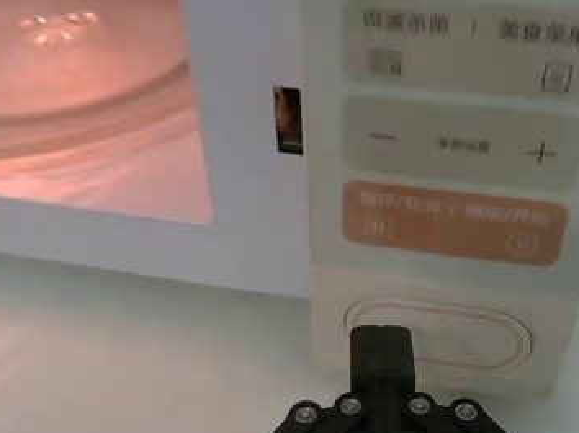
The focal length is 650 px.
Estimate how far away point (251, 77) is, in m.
0.162
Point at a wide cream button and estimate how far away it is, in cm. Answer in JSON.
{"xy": [471, 339], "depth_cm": 19.4}
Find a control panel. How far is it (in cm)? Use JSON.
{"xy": [471, 53], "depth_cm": 14.2}
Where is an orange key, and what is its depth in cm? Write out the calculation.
Position in the image: (455, 224)
Edges: (344, 211), (562, 236)
Apparent size = √((562 − 344)² + (236 − 211)²) = 219 px
Real size ≈ 5.7 cm
Distance = focal length × real size / apparent size = 650 × 5.7 / 219 = 16.9 cm
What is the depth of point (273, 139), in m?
0.177
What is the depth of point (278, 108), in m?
0.169
